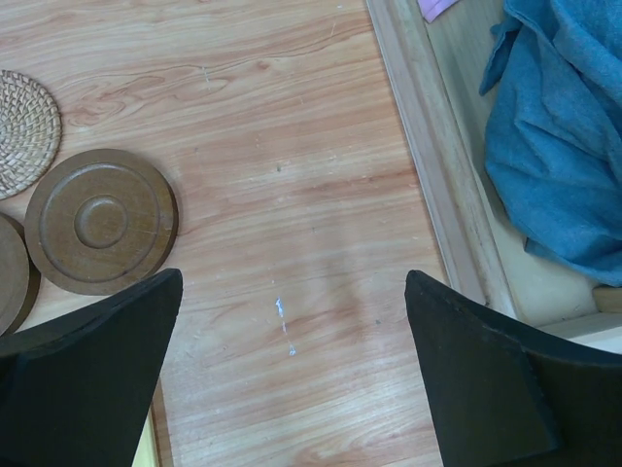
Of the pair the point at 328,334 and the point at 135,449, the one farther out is the point at 328,334.
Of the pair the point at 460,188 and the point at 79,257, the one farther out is the point at 79,257.
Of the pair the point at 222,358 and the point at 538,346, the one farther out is the point at 222,358.
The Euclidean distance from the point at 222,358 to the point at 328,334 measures 3.0 inches.
